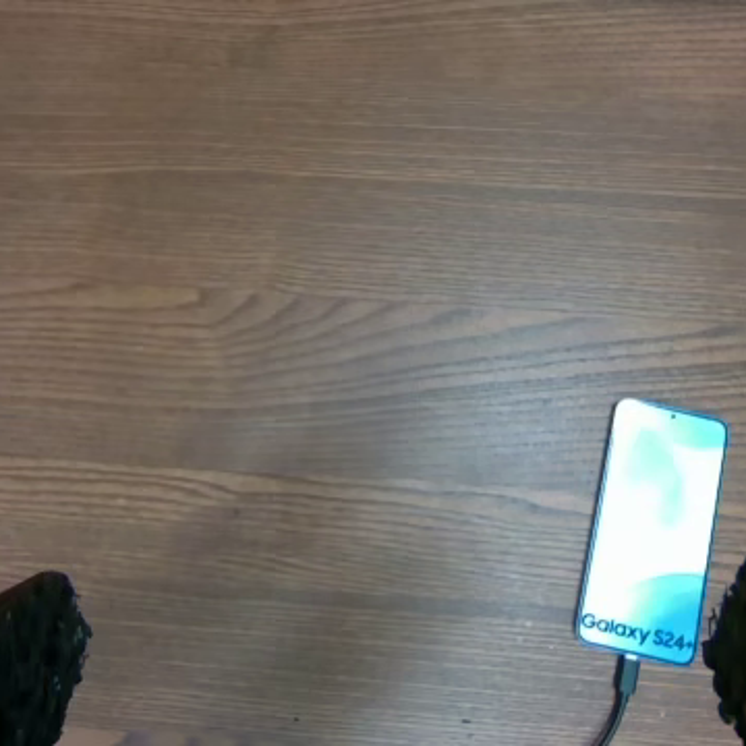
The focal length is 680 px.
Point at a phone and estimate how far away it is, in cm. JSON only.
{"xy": [649, 548], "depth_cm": 42.8}
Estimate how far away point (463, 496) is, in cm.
44.0
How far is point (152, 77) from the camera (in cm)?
49.4
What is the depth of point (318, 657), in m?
0.421
